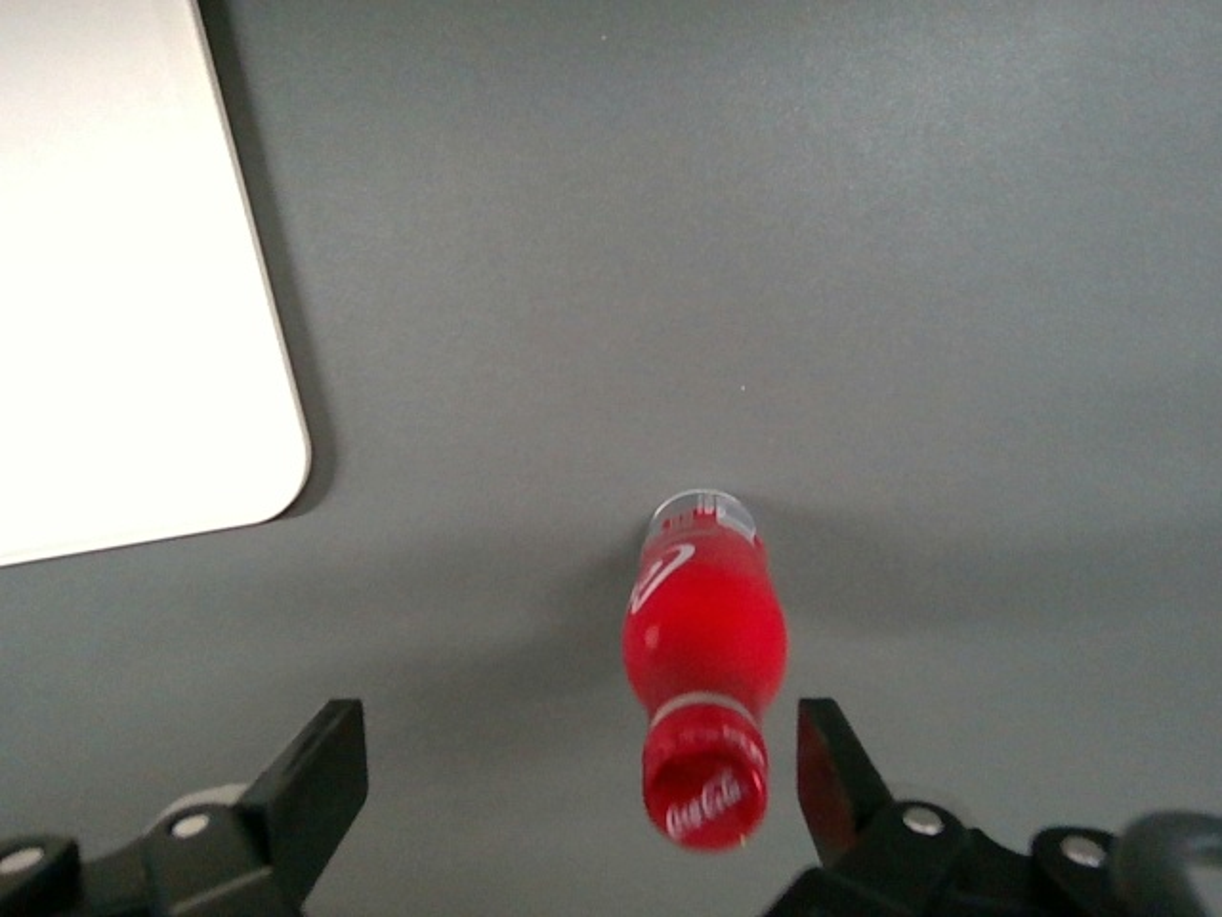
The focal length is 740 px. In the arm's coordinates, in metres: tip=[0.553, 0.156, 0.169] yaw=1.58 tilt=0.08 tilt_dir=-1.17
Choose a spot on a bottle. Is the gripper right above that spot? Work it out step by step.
Bottle: pixel (701, 660)
Spot straight below the gripper: (627, 518)
Error right in the picture ≈ 0.028 m
Error up in the picture ≈ -0.003 m
Picture right, in the arm's axes = (cos(yaw), sin(yaw)) = (cos(1.58), sin(1.58)) = (-0.009, 1.000)
Picture up, in the arm's axes = (-sin(yaw), cos(yaw)) = (-1.000, -0.009)
Move = error right × picture right + error up × picture up = 0.028 × (-0.009, 1.000) + (-0.003) × (-1.000, -0.009) = (0.003, 0.028) m
Goal = tip + move = (0.553, 0.156) + (0.003, 0.028) = (0.556, 0.184) m
Distance to move = √(0.003² + 0.028²) = 0.028 m
Lined up (within 0.02 m)? 0.028 ≥ 0.02, so no
